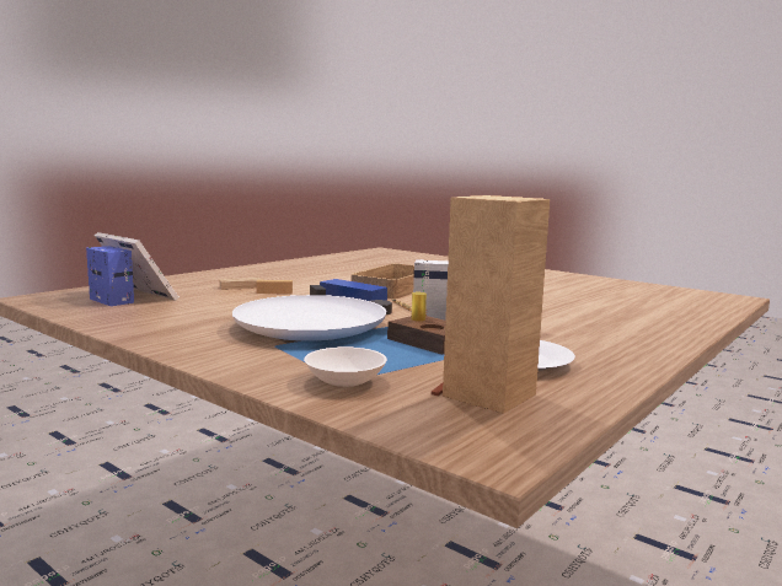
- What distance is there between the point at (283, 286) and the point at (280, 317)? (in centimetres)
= 23
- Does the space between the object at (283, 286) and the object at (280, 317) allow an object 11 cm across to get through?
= Yes.
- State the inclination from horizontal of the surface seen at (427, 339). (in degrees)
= 89
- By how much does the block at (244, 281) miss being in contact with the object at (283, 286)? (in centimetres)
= 4
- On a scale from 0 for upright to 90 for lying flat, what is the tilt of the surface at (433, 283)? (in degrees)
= 0
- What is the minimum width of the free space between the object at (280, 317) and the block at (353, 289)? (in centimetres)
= 9
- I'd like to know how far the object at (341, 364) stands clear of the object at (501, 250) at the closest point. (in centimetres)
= 8
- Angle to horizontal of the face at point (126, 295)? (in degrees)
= 90
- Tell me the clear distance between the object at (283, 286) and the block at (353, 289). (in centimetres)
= 6
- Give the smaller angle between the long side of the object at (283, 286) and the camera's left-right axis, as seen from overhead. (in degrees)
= 5
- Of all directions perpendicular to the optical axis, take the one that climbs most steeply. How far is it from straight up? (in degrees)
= 12
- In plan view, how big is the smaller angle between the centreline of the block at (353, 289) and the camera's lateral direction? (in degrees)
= 37
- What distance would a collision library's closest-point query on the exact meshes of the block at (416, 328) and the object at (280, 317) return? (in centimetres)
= 2
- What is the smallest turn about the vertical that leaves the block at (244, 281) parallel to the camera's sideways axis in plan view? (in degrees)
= 22
